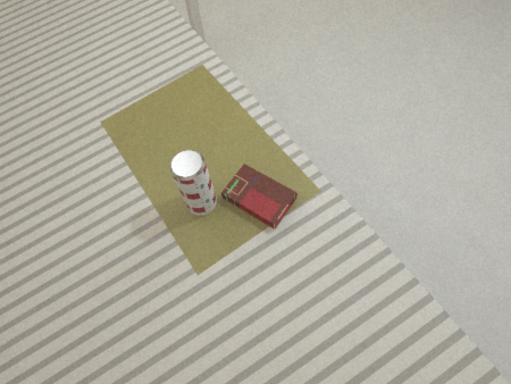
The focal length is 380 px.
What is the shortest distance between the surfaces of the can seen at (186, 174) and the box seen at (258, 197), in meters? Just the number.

0.011

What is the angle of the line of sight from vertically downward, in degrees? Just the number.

28

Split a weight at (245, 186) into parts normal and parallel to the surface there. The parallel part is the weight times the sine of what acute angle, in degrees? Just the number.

0

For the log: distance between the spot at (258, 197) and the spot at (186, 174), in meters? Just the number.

0.150

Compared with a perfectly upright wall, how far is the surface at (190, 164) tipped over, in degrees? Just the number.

90

